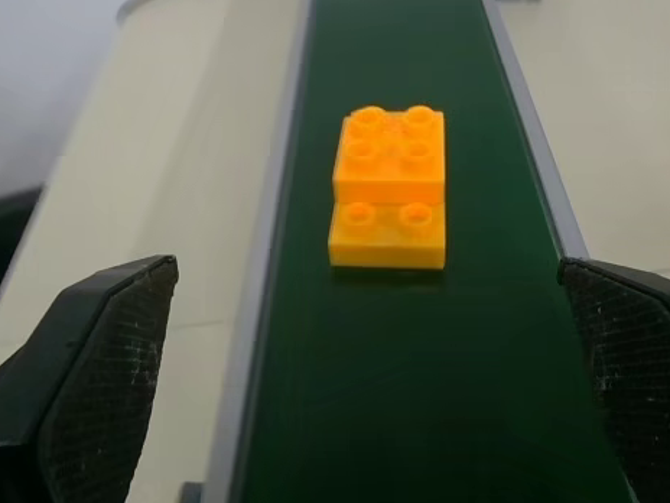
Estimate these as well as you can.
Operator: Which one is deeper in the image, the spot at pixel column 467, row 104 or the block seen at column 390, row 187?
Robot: the spot at pixel column 467, row 104
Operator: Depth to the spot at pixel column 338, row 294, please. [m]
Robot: 0.142m
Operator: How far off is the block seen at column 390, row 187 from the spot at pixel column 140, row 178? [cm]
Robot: 21.4cm
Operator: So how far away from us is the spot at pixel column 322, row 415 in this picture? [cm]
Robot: 12.0cm
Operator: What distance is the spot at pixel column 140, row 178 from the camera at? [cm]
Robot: 31.7cm
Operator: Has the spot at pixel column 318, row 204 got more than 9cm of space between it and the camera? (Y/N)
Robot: Y
